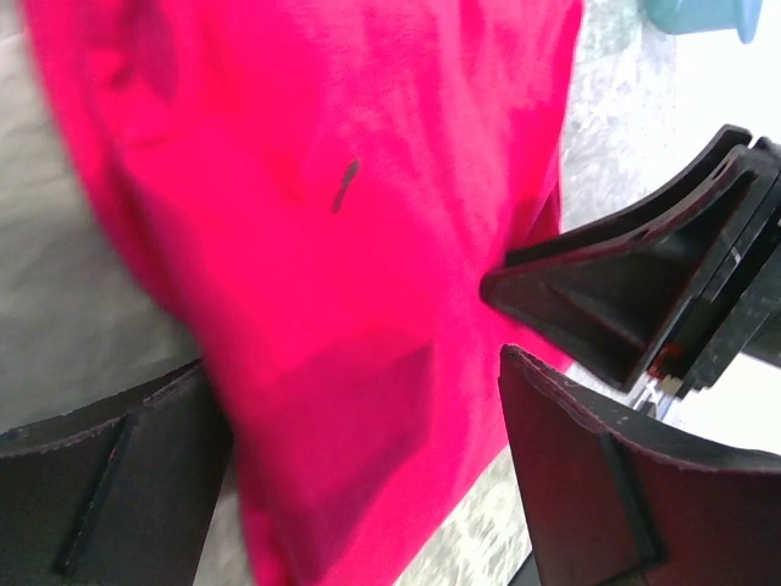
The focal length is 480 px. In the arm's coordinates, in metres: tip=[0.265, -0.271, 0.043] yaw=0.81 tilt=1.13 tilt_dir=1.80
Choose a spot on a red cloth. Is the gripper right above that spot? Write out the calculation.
Red cloth: pixel (217, 121)
Where the gripper would land: (331, 347)
Gap right in the image ≈ -0.039 m
Gap up in the image ≈ 0.066 m
Image right, in the arm's axes = (cos(yaw), sin(yaw)) = (cos(0.81), sin(0.81)) = (0.689, 0.724)
Image up, in the arm's axes = (-sin(yaw), cos(yaw)) = (-0.724, 0.689)
Move = gap right * image right + gap up * image up = -0.039 * (0.689, 0.724) + 0.066 * (-0.724, 0.689) = (-0.075, 0.017) m
Target = tip + move = (0.265, -0.271) + (-0.075, 0.017) = (0.190, -0.254) m
Length of the move = sqrt((-0.075)^2 + 0.017^2) = 0.077 m
Lined up (within 0.02 m)? 0.077 >= 0.02, so no
